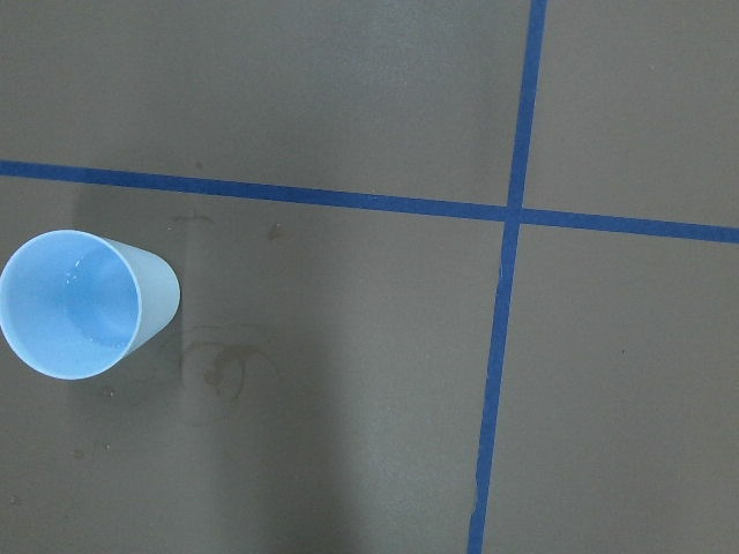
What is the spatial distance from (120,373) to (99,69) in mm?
200

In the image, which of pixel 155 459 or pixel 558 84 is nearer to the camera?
pixel 558 84

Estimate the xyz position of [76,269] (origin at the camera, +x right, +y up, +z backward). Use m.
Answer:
(-0.179, 0.003, -0.326)

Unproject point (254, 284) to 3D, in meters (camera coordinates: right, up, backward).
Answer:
(-0.076, -0.006, -0.351)

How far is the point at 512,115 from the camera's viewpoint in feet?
1.12

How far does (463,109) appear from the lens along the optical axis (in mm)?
341

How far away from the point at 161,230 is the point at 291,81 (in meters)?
0.13

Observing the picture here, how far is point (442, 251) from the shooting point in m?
0.35

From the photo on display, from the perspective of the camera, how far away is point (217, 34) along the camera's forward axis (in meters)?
0.34

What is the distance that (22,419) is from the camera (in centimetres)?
36.1

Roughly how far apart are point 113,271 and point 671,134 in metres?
0.37

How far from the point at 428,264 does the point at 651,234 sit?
5.73 inches

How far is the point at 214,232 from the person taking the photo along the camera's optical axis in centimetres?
35.0

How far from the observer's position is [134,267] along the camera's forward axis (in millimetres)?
282

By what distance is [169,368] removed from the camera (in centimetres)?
35.7
